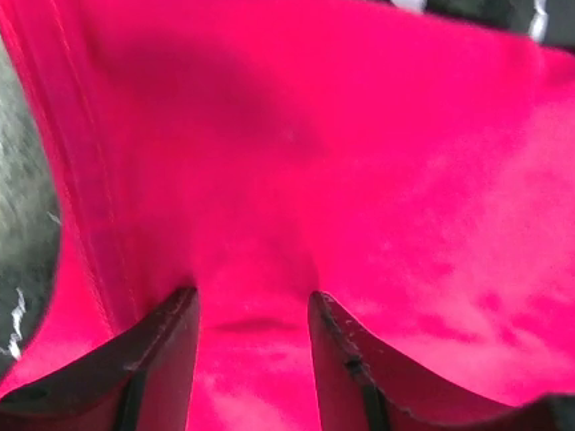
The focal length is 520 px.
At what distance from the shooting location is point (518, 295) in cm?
17.6

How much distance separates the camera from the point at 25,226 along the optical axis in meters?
0.127

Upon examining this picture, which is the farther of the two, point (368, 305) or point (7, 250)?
point (368, 305)

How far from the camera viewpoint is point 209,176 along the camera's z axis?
129 millimetres

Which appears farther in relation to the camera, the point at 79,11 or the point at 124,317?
the point at 124,317

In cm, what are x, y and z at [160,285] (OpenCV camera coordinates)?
(-3.5, 1.9, 14.1)

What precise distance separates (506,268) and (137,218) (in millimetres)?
116

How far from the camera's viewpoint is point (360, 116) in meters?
0.129

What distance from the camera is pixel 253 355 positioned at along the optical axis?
162 mm

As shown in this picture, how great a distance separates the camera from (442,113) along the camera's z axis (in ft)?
0.442

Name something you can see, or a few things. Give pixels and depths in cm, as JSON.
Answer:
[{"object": "red cloth", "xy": [364, 140], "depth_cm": 13.3}]

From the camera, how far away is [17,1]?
0.328 ft

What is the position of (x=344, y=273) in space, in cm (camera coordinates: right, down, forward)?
(1.7, 1.7, 15.4)

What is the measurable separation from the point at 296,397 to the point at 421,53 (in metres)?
0.116

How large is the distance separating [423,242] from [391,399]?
8.8 centimetres

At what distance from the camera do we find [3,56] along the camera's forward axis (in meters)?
0.107

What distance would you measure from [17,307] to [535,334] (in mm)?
170

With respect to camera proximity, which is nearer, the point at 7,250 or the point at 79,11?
the point at 79,11
